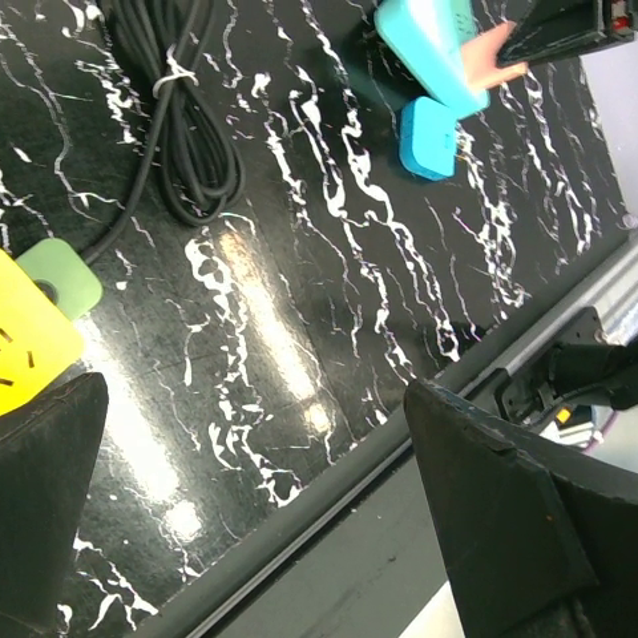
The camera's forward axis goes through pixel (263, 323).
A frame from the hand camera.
Query: from the fingertips to the peach-coloured plug, what's the x, y, z offset in centimetres? axes are x forward, y left, z up.
Result: (29.4, -19.2, 23.3)
Query: Along the camera's axes (x forward, y left, z up), how many centimetres is the pale green power strip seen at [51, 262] from the gripper's fingertips in x, in y, and in z? Make each value positive if it lies on that axis's positive side of the fingertips.
Result: (13.3, 11.4, 5.3)
